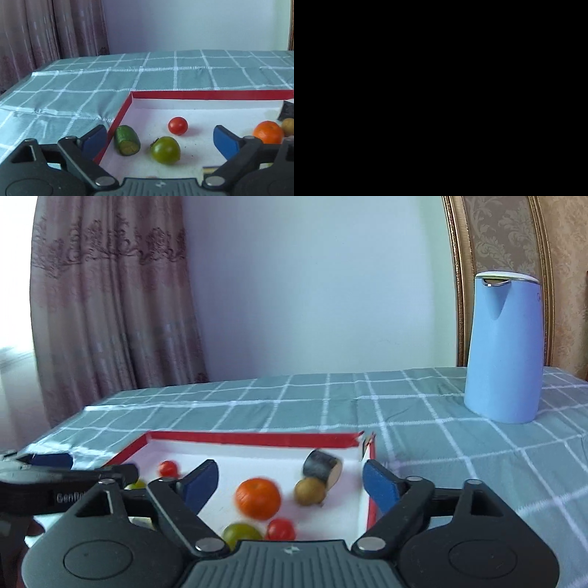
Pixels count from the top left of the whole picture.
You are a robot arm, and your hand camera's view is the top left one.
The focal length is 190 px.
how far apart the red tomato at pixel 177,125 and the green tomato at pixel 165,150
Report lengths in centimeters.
5.6 centimeters

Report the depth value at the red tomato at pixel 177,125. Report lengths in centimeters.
25.8 centimeters

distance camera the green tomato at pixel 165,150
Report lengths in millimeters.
208 millimeters

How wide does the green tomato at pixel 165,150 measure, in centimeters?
3.7 centimeters

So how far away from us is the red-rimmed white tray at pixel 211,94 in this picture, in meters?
0.311 meters

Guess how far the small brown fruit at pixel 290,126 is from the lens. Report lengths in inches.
8.9 inches

